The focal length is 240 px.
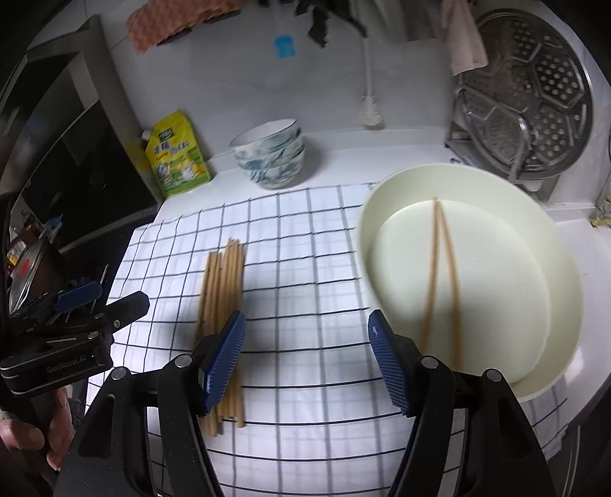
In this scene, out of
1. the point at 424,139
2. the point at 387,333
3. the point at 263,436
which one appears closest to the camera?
the point at 387,333

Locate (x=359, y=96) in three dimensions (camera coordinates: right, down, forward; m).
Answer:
(0.101, -0.313, 0.362)

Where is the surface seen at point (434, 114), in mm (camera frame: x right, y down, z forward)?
(275, -314, 378)

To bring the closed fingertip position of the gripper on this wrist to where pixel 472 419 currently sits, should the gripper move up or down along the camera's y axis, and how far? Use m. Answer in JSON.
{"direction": "down", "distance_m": 0.018}

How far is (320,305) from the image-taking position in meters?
0.255

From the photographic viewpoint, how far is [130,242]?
1.204 feet

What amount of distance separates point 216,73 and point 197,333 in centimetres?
43.5

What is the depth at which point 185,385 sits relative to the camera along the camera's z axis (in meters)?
0.062

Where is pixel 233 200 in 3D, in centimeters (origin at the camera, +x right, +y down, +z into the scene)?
(-13.1, -10.8, 39.9)

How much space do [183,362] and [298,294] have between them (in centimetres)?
19.8

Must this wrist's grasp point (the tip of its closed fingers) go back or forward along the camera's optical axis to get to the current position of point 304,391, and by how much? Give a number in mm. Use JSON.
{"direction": "forward", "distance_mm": 73}

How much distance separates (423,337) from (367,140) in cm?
40.0

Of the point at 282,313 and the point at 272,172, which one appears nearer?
the point at 282,313

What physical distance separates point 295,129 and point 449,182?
0.784 feet

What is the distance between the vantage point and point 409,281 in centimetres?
22.8

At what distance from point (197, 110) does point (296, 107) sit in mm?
197

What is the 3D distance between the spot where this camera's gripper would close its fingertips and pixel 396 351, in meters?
0.058

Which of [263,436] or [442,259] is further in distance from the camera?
[442,259]

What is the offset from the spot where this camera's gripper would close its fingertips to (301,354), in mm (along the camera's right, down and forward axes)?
(-7, 59, 96)

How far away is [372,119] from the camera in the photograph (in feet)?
1.263

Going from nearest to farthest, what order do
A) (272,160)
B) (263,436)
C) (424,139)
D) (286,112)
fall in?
1. (263,436)
2. (272,160)
3. (286,112)
4. (424,139)

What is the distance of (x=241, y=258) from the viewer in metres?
0.309

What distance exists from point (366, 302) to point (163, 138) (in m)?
0.493

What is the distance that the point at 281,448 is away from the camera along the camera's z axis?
16.8 centimetres

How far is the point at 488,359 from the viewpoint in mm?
160

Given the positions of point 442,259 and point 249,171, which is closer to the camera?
point 442,259

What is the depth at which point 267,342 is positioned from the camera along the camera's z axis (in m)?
0.238
